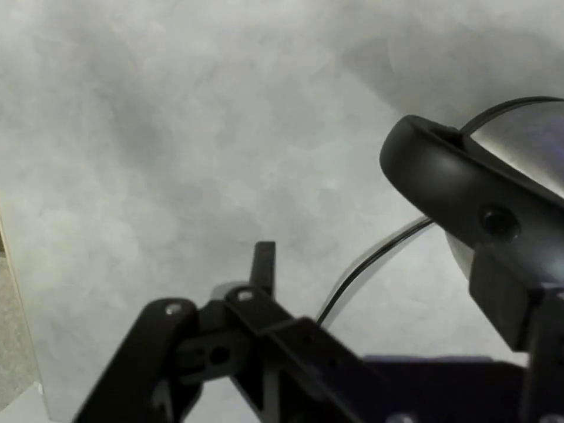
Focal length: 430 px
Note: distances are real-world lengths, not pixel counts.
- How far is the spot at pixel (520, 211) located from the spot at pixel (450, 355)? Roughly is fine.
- 0.34 metres
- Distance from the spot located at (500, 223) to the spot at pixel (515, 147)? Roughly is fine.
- 0.11 metres
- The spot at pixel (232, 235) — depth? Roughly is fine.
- 0.51 metres
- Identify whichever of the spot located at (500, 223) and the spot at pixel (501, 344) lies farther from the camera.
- The spot at pixel (501, 344)
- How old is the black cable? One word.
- Unknown
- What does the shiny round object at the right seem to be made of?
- Silvery metal
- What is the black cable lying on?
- A mottled grey surface
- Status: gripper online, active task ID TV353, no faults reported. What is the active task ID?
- The active task ID is TV353.
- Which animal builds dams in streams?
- The beaver
